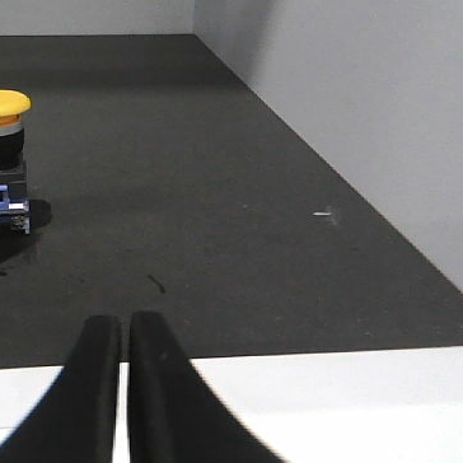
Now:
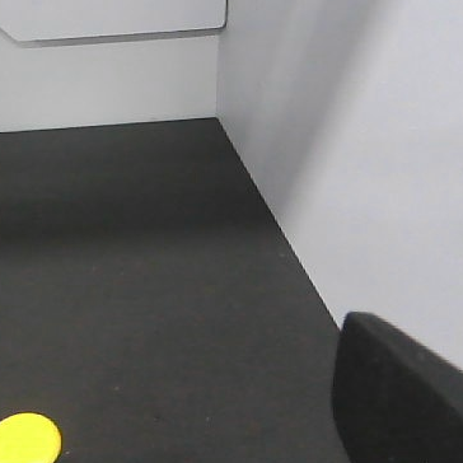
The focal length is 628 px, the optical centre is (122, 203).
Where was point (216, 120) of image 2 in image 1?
[194, 35]
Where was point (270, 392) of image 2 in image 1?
[229, 163]
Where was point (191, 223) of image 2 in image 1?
[165, 84]
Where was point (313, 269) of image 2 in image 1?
[276, 99]
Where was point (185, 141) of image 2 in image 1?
[163, 45]
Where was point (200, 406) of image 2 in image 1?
[163, 168]
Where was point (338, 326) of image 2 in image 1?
[297, 132]
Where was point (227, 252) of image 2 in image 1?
[197, 98]
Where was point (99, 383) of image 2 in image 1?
[69, 155]
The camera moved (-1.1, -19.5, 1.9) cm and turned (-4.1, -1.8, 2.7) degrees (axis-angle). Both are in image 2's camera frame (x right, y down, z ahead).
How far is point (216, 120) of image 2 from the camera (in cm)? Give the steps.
In image 1: (194, 35)
Lens distortion: small
Corrected for the turn = (194, 35) rotated by (4.1, 1.8, -2.7) degrees = (207, -19)
Parallax in y = -19 - 120 = -139 px
Pixels from centre = -19 - 203 = -222 px
Depth = (focal length * move down - pixels from centre * move ahead) / parallax = (628 * (-19.5) - (-222) * 1.9) / (-139) = (-12246 - (-421.8)) / (-139) = -11824.2 / (-139) = 85.1 cm
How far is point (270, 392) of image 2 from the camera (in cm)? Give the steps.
In image 1: (229, 163)
Lens distortion: small
Corrected for the turn = (229, 163) rotated by (4.1, 1.8, -2.7) degrees = (247, 112)
Parallax in y = 112 - 392 = -280 px
Pixels from centre = 112 - 203 = -91 px
Depth = (focal length * move down - pixels from centre * move ahead) / parallax = (628 * (-19.5) - (-91) * 1.9) / (-280) = (-12246 - (-172.9)) / (-280) = -12073.1 / (-280) = 43.1 cm
